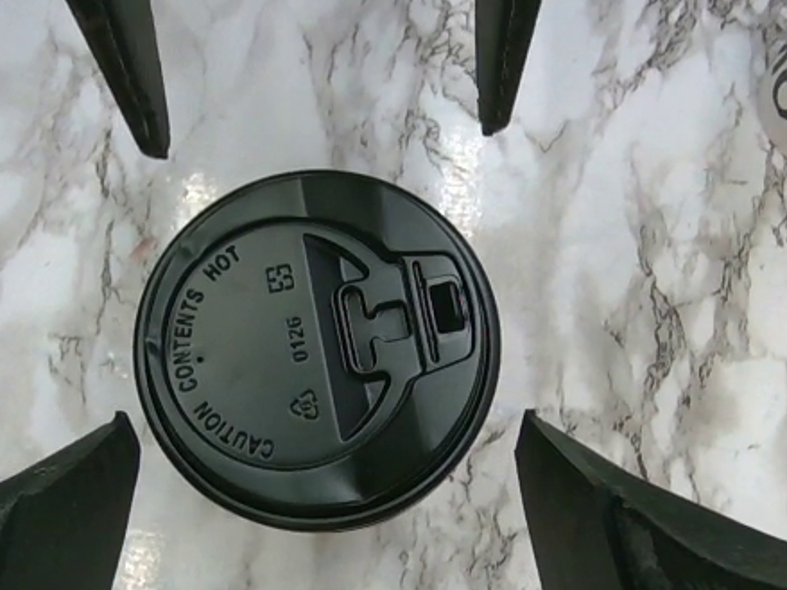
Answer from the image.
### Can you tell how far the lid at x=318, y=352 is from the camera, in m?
0.163 m, roughly.

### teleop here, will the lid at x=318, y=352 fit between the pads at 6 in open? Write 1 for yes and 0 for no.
1

